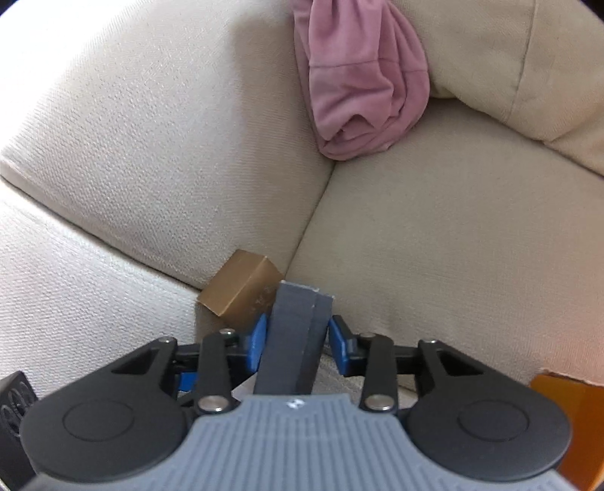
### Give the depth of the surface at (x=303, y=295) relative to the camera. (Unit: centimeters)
around 12.4 centimeters

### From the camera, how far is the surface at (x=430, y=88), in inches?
around 7.9 inches

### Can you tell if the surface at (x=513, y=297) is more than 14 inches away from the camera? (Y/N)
N

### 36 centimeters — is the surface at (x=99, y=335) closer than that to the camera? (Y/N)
Y

